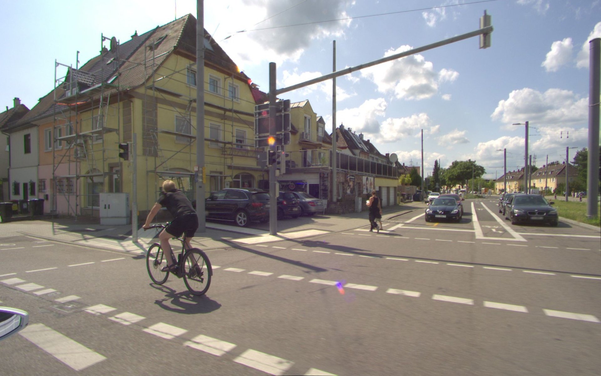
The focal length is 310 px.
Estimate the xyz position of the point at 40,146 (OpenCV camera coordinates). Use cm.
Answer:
(-1844, -321, 2178)

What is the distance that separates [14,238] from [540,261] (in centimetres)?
1595

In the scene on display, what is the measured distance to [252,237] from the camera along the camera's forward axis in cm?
1138

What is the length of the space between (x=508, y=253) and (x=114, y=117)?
18327 millimetres

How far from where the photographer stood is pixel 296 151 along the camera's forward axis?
26780mm

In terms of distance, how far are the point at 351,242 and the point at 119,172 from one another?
1170cm

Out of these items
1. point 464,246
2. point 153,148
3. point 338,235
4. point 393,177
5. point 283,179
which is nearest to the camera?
point 464,246

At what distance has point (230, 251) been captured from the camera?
893 cm

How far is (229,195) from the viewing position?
14.6 m

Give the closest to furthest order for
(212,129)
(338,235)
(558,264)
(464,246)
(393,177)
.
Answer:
(558,264) < (464,246) < (338,235) < (212,129) < (393,177)

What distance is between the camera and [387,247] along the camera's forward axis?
938 centimetres

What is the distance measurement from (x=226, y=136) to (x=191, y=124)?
3020 mm

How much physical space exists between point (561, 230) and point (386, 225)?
7.18m

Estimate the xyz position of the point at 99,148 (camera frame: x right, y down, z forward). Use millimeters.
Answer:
(-11369, -2456, 17321)

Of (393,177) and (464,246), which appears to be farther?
(393,177)

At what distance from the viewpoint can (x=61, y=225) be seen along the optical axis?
13.7 metres

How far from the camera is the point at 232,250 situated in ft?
29.4

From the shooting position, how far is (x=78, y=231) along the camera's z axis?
12225 mm

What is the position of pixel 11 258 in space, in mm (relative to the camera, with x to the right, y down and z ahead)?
(-7063, 1508, 7508)

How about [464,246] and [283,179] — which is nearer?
[464,246]

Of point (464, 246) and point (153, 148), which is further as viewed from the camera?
point (153, 148)

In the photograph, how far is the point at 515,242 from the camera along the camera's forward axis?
10.0 meters

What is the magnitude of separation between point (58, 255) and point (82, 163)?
12763 millimetres
